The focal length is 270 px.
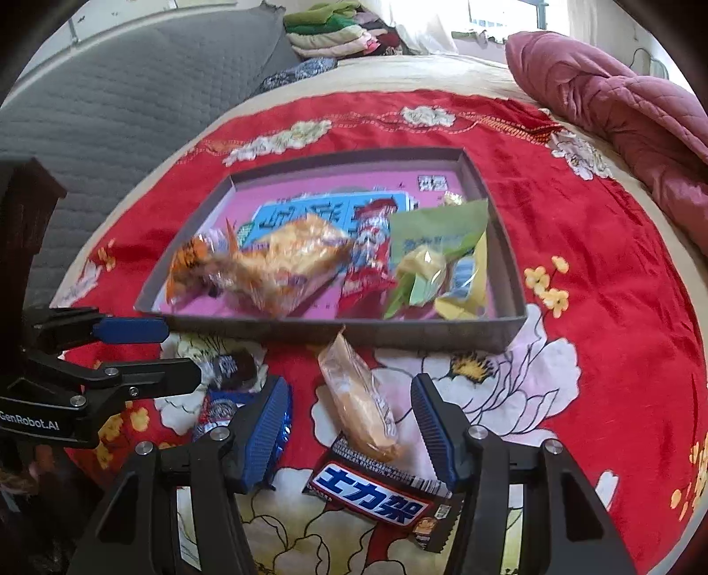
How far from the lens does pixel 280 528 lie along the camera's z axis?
0.108 meters

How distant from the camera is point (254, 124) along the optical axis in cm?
49.4

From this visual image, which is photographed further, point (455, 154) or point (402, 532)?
point (455, 154)

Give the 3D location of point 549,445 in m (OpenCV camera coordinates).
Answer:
(0.064, 0.043, 0.061)

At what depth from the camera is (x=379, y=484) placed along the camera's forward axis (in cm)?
11.0

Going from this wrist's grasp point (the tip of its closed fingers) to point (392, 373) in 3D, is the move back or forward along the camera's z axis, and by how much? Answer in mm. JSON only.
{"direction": "forward", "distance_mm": 27}

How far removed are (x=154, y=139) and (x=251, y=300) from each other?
80.1 centimetres

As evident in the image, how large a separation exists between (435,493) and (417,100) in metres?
0.612

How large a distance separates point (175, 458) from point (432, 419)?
0.293 feet

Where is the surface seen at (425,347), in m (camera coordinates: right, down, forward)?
(0.044, 0.022, 0.156)

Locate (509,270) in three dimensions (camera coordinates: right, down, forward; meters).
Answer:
(0.102, -0.025, 0.153)

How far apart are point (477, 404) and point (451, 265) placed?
0.281ft

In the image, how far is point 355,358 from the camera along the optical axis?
14.2cm

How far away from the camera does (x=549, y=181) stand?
0.778 feet

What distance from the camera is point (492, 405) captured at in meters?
0.133

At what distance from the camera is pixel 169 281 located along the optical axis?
21.0cm

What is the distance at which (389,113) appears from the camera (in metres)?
0.384

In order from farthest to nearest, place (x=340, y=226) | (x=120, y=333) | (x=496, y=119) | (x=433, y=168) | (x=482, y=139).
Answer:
(x=496, y=119)
(x=482, y=139)
(x=433, y=168)
(x=340, y=226)
(x=120, y=333)

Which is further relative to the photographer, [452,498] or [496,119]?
[496,119]

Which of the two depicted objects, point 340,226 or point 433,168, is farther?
point 433,168

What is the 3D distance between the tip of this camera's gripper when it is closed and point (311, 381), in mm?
43

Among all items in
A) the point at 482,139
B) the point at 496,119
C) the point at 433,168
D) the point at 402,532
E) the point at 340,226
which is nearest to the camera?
the point at 402,532

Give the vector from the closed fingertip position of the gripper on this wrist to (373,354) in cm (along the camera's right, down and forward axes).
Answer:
(1.3, -0.9, 3.5)

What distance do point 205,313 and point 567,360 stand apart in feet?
0.900

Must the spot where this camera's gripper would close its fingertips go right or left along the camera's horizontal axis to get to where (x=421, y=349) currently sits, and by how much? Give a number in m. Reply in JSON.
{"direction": "right", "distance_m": 0.041}

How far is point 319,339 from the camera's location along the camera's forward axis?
167mm

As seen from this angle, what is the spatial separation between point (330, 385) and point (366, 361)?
0.112ft
